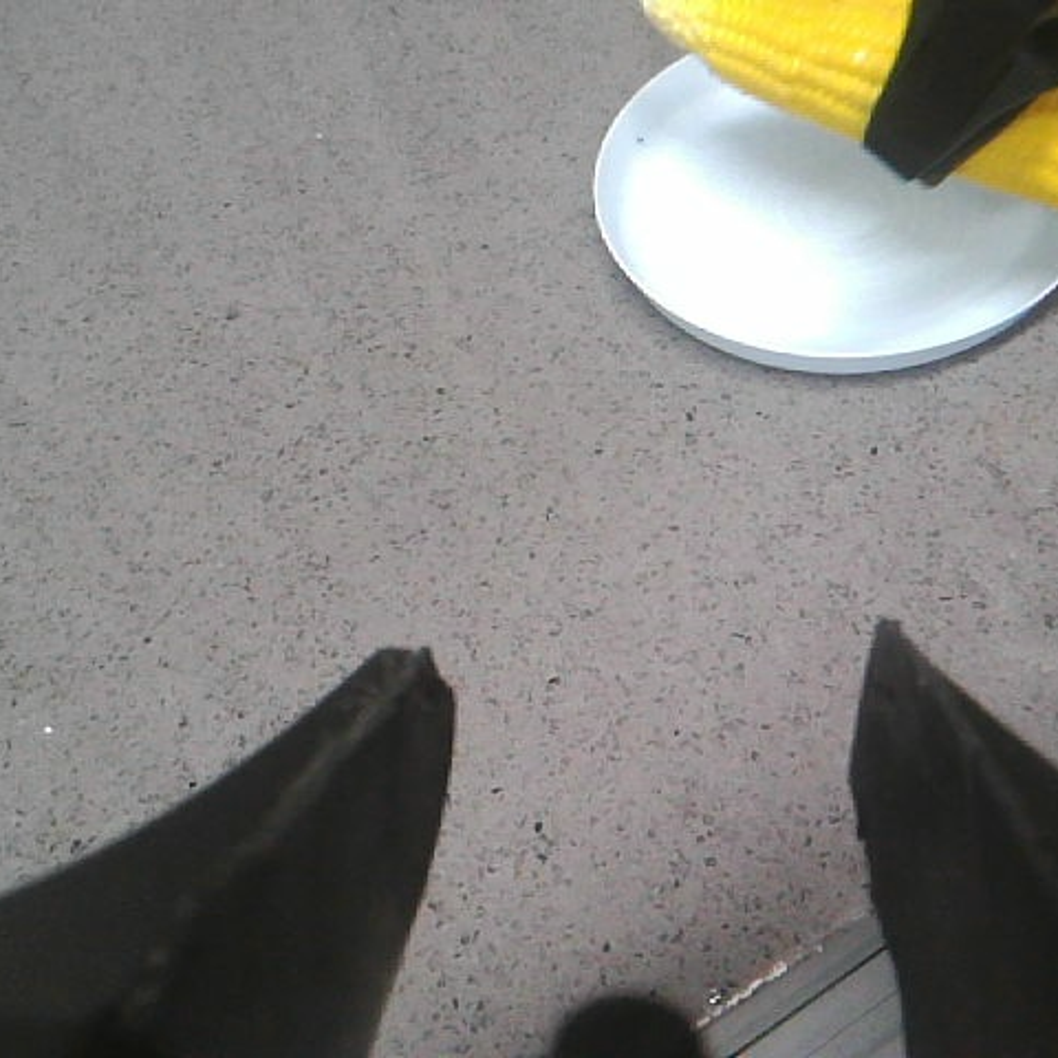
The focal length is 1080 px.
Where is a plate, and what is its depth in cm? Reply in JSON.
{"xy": [761, 230], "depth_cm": 40.4}
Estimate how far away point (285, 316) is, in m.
0.408
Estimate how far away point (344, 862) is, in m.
0.090
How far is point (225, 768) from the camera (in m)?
0.307
